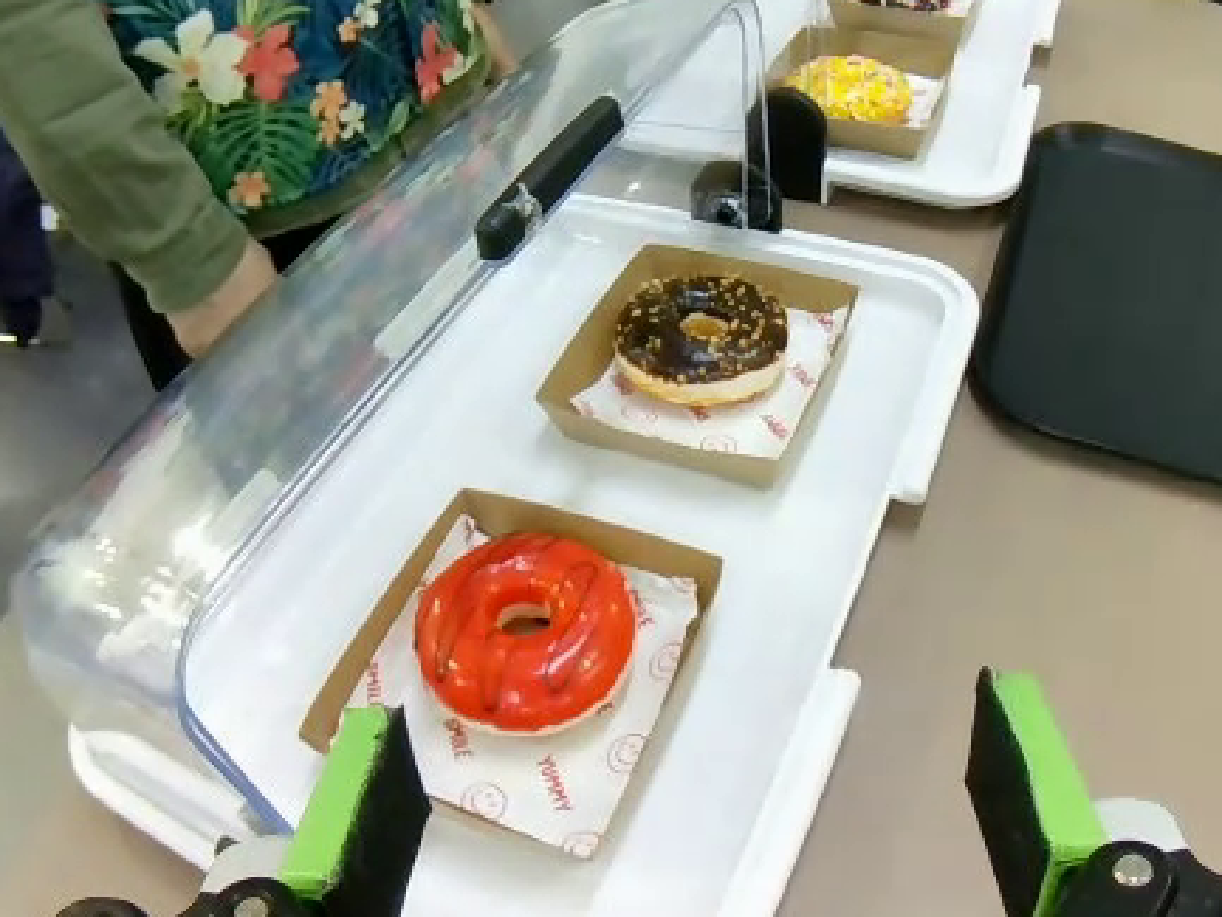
**Question:** In the real world, how wide is the chocolate donut at [701, 337]?
(A) 6 cm
(B) 9 cm
(C) 15 cm
(D) 4 cm
**Answer:** B

**Question:** width of the red-glazed donut at [523, 624]?
(A) 17 cm
(B) 9 cm
**Answer:** B

**Question:** ok so the black tray at [1183, 320] and the red-glazed donut at [523, 624], which one is further away from the camera in this shot
(A) the black tray
(B) the red-glazed donut
**Answer:** A

